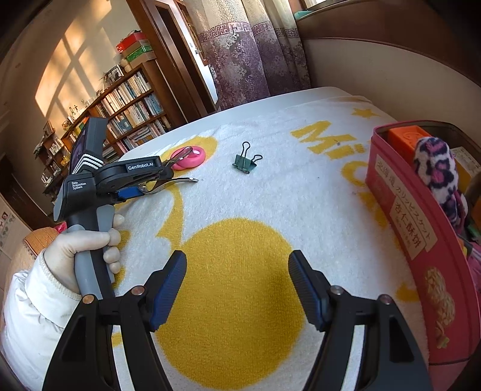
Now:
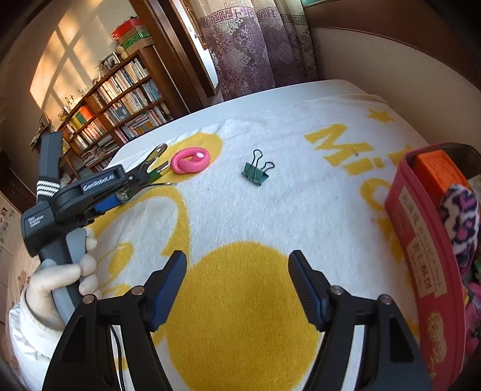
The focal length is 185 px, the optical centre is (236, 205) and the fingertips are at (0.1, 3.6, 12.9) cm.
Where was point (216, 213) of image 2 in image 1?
[208, 198]
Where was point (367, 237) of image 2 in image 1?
[348, 208]
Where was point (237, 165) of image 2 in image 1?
[229, 159]
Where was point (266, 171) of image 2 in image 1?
[255, 161]
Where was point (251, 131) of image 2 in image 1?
[244, 132]
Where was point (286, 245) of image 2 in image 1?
[270, 218]
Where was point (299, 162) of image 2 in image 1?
[285, 153]
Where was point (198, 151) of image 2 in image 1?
[195, 149]
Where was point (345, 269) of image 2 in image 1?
[329, 237]
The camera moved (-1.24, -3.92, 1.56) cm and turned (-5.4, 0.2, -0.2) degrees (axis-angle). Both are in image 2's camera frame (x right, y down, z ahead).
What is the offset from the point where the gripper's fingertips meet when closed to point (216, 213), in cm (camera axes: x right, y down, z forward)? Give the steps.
Match in image 1: (208, 198)
Lens distortion: small
With the camera's turn undone = (208, 198) rotated by (5.4, -0.2, 0.2) degrees = (207, 180)
Disparity in y = 180 − 213 = -33 px
Pixels from centre = 180 − 205 = -25 px
Depth = (focal length × move down − pixels from centre × move ahead) / disparity = (185 × (-3.92) − (-25) × 1.56) / (-33) = (-725.2 − (-39)) / (-33) = -686.2 / (-33) = 20.8 cm
Right of the camera = (x − centre x) × depth / focal length = (216 − 236) × 20.8 / 185 = -2.2 cm
Down from the camera = (y − centre y) × depth / focal length = (213 − 205) × 20.8 / 185 = 0.9 cm
From the fingertips = (right, down, depth) − fingertips = (-2.2, 0.9, 20.8) − (0.1, 3.6, 12.9) = (-2.3, -2.7, 7.9) cm
Between the fingers? no
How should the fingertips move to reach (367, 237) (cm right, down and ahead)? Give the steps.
Match in image 1: (348, 208)
Lens distortion: too large to triangulate
Depth ≈ 13.2 cm
Right of the camera ≈ 11.6 cm
Down from the camera ≈ 2.9 cm
From the fingertips = (right, down, depth) − fingertips = (11.6, 2.9, 13.2) − (0.1, 3.6, 12.9) = (11.5, -0.7, 0.3) cm
Between the fingers? no
